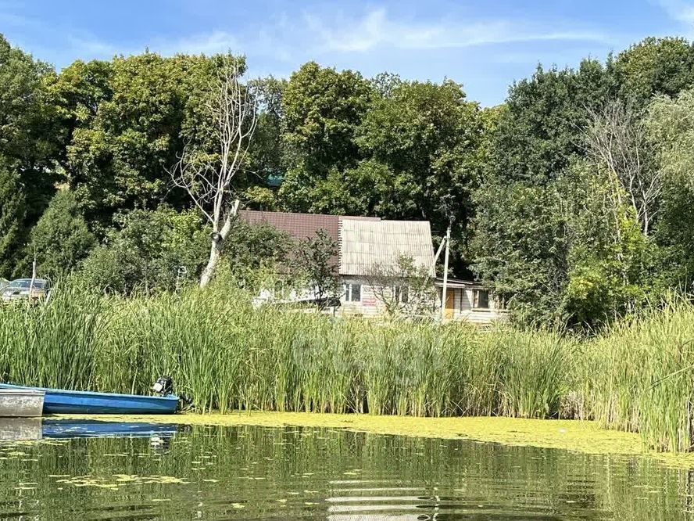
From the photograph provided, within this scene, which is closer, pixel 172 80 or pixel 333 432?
pixel 333 432

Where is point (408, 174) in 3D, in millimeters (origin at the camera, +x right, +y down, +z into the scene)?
(3134, -4369, 49223)

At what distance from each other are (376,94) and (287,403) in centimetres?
3736

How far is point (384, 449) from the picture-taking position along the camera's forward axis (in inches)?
485

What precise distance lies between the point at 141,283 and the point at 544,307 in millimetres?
12528

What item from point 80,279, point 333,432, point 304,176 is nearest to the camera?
point 333,432

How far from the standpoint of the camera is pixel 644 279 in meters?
28.0

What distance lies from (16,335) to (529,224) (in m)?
17.0

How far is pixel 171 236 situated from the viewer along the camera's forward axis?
3741cm

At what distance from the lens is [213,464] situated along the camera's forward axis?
412 inches

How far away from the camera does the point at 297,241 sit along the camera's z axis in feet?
112

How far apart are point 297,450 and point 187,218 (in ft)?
100

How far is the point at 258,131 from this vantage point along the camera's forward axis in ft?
170

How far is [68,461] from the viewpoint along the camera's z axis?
10.4 m

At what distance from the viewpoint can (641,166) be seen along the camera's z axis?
38616 mm

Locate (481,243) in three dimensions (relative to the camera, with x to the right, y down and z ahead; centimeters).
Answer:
(580, -73, 4166)

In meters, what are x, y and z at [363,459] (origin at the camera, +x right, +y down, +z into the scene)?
(0.19, 2.32, 11.27)

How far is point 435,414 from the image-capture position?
1649 cm

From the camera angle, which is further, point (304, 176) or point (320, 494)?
point (304, 176)

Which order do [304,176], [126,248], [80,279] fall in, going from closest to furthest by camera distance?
1. [80,279]
2. [126,248]
3. [304,176]

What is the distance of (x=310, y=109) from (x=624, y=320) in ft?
116

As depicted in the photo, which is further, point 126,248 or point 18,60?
point 18,60

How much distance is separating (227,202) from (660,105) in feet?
78.0
